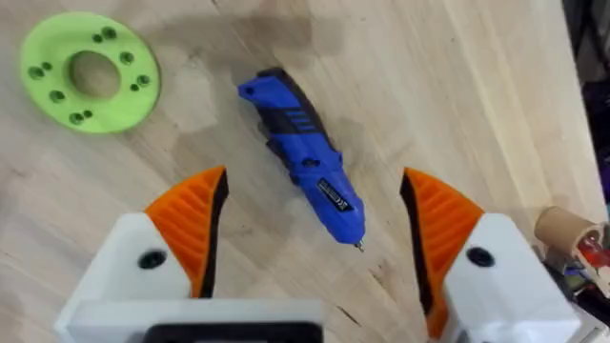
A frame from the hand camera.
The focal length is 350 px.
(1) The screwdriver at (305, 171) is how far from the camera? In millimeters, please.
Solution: 323 millimeters.
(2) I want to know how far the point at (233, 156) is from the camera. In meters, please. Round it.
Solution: 0.34 meters.
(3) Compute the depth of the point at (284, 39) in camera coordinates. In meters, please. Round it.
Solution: 0.31 meters.
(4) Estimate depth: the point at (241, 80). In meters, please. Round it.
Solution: 0.31 meters.
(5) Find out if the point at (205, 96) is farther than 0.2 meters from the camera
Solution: Yes.
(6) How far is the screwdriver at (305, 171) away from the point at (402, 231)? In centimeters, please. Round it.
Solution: 19 centimeters.
